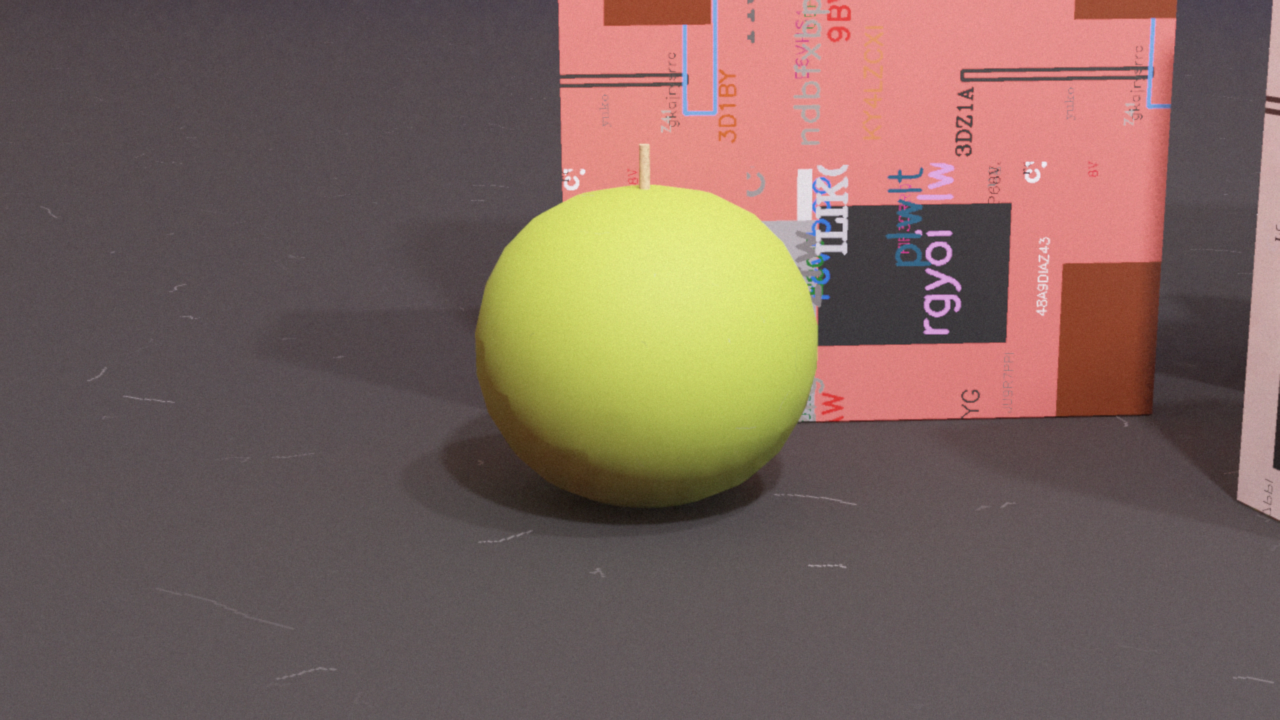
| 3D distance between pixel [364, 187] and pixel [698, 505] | 0.517 m |
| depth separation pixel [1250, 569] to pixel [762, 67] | 0.086 m |
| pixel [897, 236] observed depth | 0.490 m |
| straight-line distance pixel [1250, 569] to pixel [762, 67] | 0.177 m |
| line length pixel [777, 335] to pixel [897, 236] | 0.094 m |
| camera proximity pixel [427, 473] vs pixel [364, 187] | Pixel [427, 473] |
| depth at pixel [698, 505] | 0.436 m |
